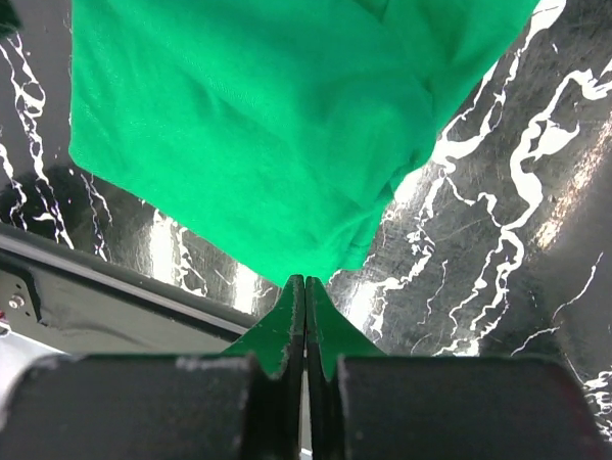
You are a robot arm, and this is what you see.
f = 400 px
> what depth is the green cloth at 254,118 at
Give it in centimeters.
About 16.2 cm.
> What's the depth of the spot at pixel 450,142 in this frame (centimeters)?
Somewhere near 21.6 cm.
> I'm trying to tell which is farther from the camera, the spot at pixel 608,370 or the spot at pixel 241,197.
The spot at pixel 608,370 is further away.
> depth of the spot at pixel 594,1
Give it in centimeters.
16.9 cm, roughly.
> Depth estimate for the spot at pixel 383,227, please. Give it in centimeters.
Depth: 25.5 cm.
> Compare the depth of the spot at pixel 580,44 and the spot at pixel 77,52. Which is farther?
The farther one is the spot at pixel 77,52.
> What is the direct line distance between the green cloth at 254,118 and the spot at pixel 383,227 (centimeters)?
Straight line: 12.4 cm.
